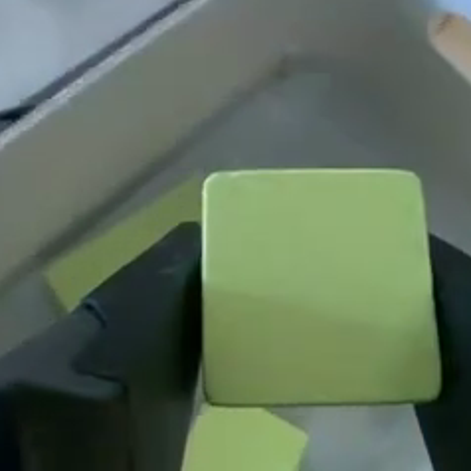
Can I get the width of the yellow-green block seen at <317, 293> (centimetres)?
Answer:
3.0 centimetres
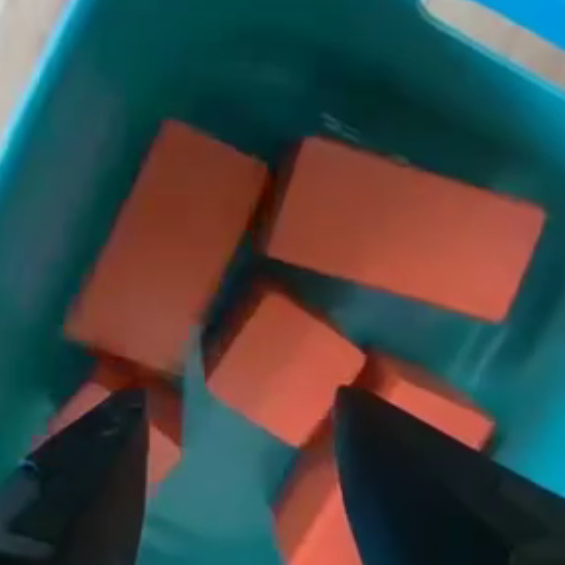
Can I get the width of the small orange rectangular block seen at <388, 225> (centimetres)?
Answer:
2.8 centimetres
